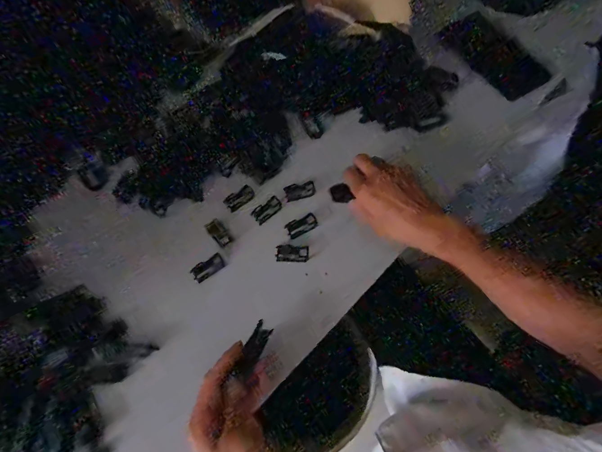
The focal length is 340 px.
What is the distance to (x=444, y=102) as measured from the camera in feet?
1.33

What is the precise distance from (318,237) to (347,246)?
3.6 centimetres

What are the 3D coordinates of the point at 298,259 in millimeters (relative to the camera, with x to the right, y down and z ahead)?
(-3, 39, 408)

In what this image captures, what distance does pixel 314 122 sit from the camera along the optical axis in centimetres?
48.2

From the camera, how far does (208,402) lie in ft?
0.93

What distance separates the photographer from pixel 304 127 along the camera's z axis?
0.48 meters

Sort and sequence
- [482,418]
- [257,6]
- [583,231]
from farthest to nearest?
1. [257,6]
2. [482,418]
3. [583,231]

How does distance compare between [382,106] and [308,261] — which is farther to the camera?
[382,106]

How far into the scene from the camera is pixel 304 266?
1.324 feet

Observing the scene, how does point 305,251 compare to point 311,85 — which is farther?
point 311,85

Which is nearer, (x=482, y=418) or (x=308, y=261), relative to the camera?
(x=482, y=418)

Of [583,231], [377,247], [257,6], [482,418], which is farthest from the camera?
[257,6]

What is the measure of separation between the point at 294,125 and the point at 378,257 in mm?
221

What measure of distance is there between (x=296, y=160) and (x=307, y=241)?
0.14 metres

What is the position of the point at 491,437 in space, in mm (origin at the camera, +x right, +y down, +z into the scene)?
(161, 178, 288)

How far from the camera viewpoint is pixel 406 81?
1.398 ft

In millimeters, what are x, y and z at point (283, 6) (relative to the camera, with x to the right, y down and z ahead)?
(-23, -282, 440)

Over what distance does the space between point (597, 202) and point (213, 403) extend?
0.34 m

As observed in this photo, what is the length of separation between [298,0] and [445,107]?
0.23m

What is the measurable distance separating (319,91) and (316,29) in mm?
75

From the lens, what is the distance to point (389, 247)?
15.57 inches

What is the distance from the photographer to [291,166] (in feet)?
1.60

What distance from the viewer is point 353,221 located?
1.329 feet
